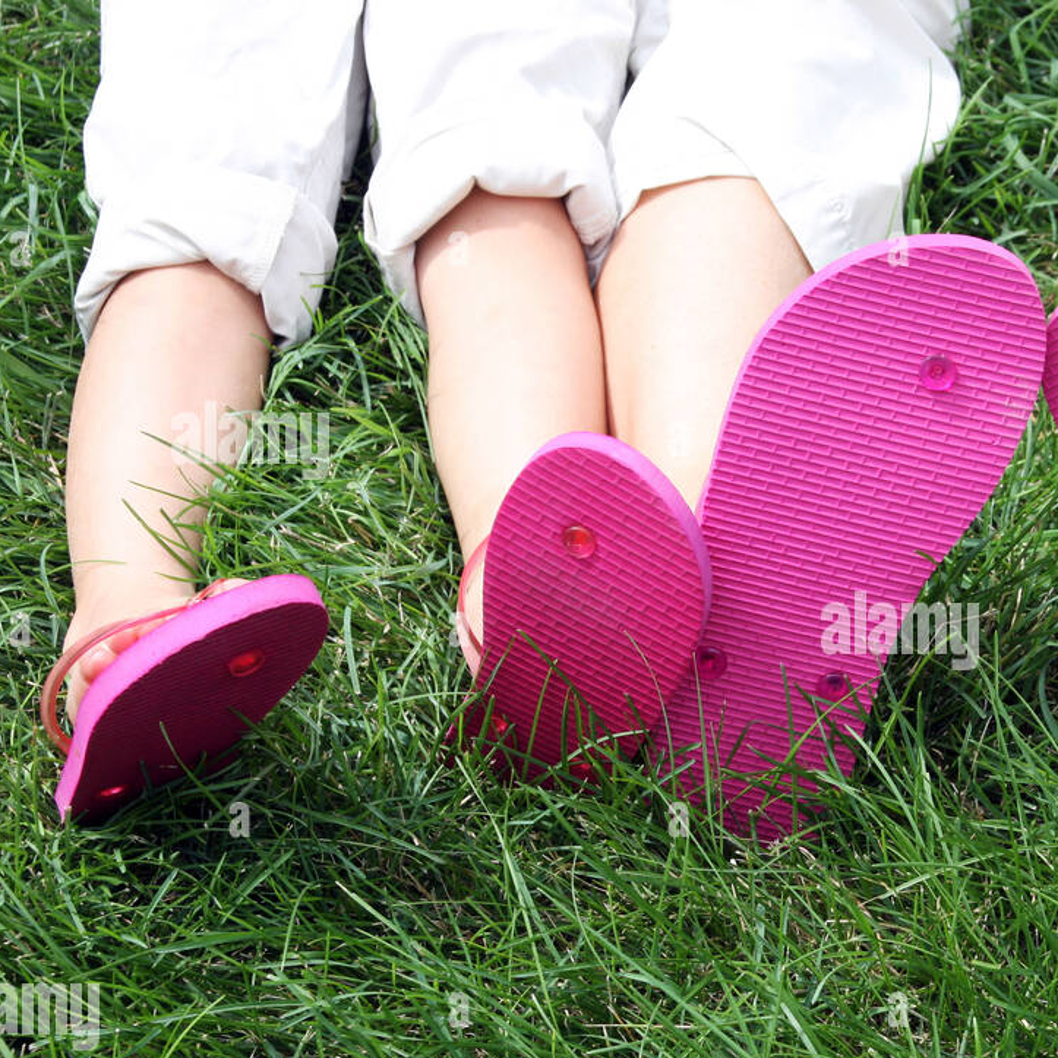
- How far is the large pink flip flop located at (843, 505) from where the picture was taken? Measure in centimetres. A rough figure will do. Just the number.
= 100
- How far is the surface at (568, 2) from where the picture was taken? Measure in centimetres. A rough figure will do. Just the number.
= 113
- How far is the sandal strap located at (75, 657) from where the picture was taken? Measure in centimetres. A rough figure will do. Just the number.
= 102
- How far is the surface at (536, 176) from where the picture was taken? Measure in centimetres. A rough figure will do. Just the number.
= 110
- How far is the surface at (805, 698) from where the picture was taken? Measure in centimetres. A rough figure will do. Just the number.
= 103
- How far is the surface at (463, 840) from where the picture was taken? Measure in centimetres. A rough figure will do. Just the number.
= 103
